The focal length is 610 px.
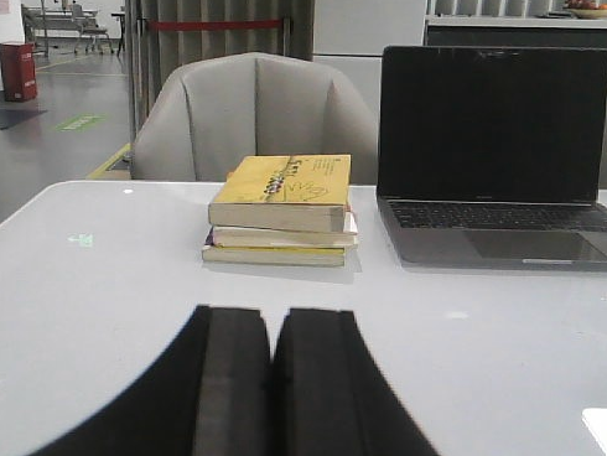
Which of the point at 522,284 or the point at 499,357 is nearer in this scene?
the point at 499,357

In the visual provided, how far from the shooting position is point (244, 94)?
1.169m

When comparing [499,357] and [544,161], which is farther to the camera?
[544,161]

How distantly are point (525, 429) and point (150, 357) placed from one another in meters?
0.275

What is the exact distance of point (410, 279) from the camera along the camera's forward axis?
61.9 centimetres

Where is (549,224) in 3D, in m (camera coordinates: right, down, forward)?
(0.297, -0.004, 0.756)

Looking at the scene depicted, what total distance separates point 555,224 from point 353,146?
43.5 centimetres

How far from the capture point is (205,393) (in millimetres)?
88

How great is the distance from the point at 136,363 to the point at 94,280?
0.158 meters

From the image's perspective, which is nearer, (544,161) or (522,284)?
(522,284)

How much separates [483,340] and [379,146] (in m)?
0.369

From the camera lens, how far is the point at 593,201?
84.5cm

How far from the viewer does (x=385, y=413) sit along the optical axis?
0.085 meters

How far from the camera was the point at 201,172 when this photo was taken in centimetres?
113.7

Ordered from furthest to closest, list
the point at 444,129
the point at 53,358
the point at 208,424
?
the point at 444,129, the point at 53,358, the point at 208,424

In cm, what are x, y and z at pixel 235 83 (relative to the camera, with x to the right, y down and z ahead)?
(-13.0, -27.8, 115.8)

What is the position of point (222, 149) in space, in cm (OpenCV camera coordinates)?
(-15.5, -15.1, 115.4)

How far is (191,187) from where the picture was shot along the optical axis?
2.861 ft

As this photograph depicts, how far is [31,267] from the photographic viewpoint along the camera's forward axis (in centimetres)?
61.6

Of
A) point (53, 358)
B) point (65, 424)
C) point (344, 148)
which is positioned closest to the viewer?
point (65, 424)

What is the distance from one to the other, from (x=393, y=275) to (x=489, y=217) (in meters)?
0.212

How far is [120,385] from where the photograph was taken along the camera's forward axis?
43.9 cm

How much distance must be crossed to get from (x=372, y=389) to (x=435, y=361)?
413 millimetres
